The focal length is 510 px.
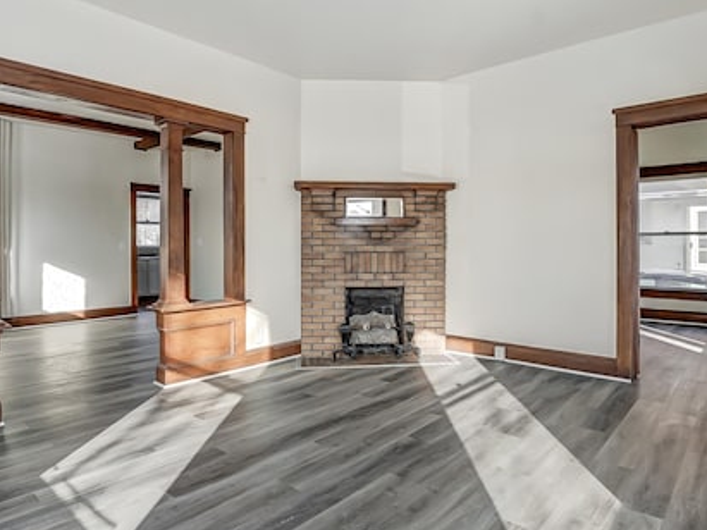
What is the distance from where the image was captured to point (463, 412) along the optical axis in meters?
3.42

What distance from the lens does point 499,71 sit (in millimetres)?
4808

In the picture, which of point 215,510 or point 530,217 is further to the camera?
point 530,217

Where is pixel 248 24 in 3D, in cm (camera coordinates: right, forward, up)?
(-81, 391, 187)

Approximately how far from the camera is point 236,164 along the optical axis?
4569 millimetres

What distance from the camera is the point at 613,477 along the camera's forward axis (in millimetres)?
2465

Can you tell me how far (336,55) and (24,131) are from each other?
4966 mm

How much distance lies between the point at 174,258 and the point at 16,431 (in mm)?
1607

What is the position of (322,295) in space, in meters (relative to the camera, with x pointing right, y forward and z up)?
(-0.31, 5.06, -0.29)

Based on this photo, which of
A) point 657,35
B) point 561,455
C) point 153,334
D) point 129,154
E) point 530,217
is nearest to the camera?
point 561,455

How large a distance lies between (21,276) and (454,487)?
683 cm

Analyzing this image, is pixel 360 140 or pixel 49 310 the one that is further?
pixel 49 310

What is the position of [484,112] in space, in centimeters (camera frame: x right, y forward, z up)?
(128, 493, 149)

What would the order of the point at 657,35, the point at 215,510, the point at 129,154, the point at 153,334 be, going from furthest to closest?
1. the point at 129,154
2. the point at 153,334
3. the point at 657,35
4. the point at 215,510

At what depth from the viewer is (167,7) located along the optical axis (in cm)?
363

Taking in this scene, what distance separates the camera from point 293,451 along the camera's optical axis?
2.81m

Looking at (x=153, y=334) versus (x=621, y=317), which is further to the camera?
(x=153, y=334)

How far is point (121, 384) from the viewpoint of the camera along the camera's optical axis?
164 inches

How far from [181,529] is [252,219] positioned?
3.08m

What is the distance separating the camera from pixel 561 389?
12.8 ft

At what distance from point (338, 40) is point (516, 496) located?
3.57 metres

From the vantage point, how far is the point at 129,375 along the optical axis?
441 centimetres

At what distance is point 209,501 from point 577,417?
2.32 m
